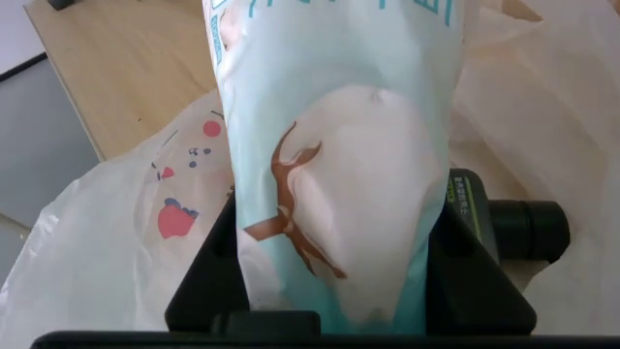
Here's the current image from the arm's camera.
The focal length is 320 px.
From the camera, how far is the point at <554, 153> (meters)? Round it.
0.18
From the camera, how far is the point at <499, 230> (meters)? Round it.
0.16
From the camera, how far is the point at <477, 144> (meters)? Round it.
0.22
